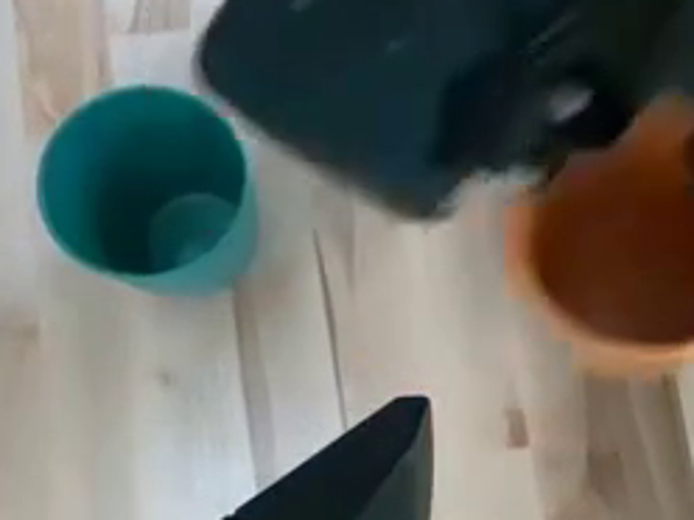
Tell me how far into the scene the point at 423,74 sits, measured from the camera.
16.1cm

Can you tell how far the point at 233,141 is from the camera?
38.0cm

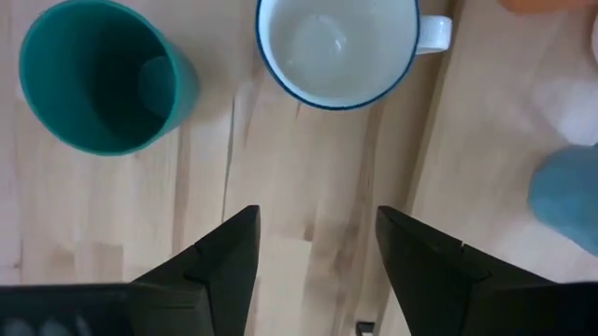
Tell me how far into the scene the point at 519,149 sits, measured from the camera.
24.0cm

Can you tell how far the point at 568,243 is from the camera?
26.1cm

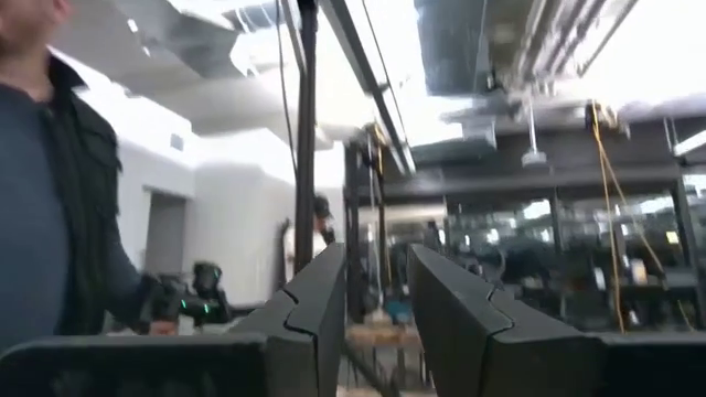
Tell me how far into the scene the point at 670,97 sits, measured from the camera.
416.3cm

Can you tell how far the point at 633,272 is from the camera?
400.4cm

